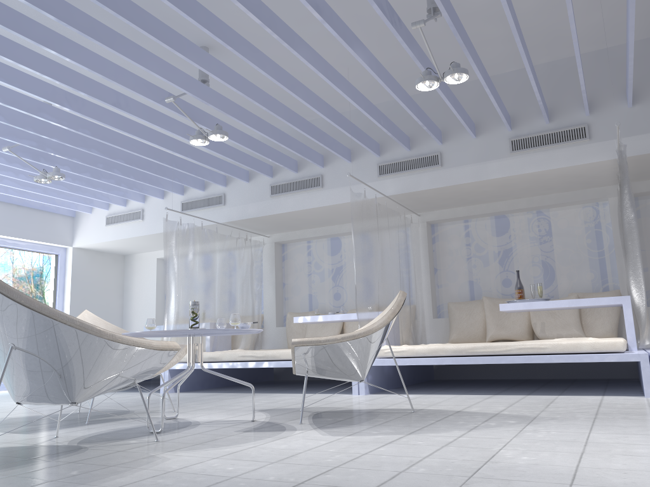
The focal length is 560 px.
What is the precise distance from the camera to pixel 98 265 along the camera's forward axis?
8722 millimetres

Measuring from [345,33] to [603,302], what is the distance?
3.08m

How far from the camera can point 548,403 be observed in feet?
12.2

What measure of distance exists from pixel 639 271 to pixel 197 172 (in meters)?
4.71

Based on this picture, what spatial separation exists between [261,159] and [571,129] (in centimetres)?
352

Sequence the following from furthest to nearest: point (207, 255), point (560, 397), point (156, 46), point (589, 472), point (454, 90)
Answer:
point (207, 255), point (454, 90), point (156, 46), point (560, 397), point (589, 472)

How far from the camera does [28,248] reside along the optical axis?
787cm

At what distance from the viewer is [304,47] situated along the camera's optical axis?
406 centimetres

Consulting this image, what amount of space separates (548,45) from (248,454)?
4.62m

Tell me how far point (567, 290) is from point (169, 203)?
5.06m

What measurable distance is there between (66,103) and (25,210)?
368 cm

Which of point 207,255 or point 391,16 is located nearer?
point 391,16

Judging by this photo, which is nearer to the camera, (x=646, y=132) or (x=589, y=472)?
(x=589, y=472)

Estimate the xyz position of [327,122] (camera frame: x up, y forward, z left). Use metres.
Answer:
(1.42, 6.58, -0.03)

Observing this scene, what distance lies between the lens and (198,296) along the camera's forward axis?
21.2 ft

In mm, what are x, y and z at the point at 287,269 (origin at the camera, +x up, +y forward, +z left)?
(-363, 7958, 534)

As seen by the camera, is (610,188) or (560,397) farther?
(610,188)

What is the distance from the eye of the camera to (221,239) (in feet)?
23.0

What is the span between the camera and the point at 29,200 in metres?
7.42

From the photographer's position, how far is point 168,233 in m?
6.16

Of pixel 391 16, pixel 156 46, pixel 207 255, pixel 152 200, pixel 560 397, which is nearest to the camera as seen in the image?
pixel 391 16

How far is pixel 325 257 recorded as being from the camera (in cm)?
769

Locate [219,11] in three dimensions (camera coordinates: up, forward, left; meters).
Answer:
(1.85, 4.48, 0.84)
